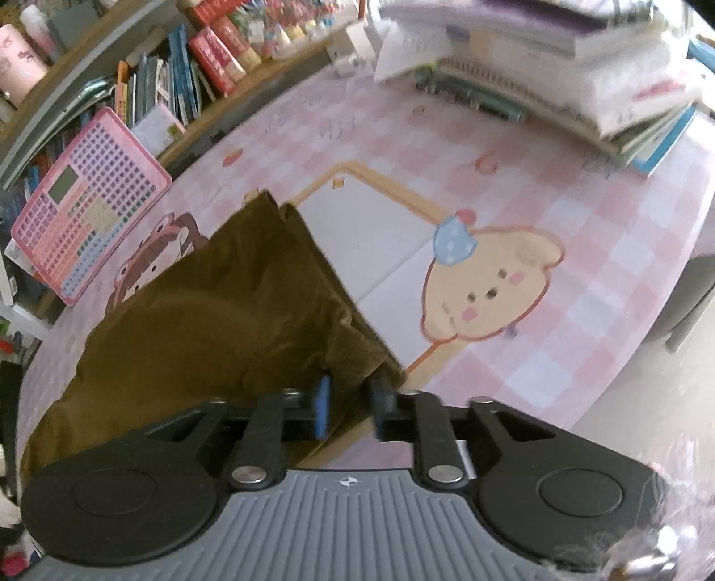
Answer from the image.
The camera's distance to the spot at pixel (x=211, y=439) comes out to 0.069 m.
The camera sees the spot at pixel (x=100, y=111) at a depth of 0.397 m.
Looking at the spot at pixel (x=227, y=81) and the spot at pixel (x=187, y=40), the one further back is the spot at pixel (x=227, y=81).
Of the pair the spot at pixel (x=141, y=68) and the spot at pixel (x=628, y=313), the one farther out is the spot at pixel (x=141, y=68).
The spot at pixel (x=313, y=254) lies at roughly 0.210 m from the camera.
Between the spot at pixel (x=628, y=313) and the spot at pixel (x=141, y=68), the distance is 0.723 m.
Straight-line distance, the spot at pixel (x=100, y=111) to the spot at pixel (x=227, y=81): 0.248 m.
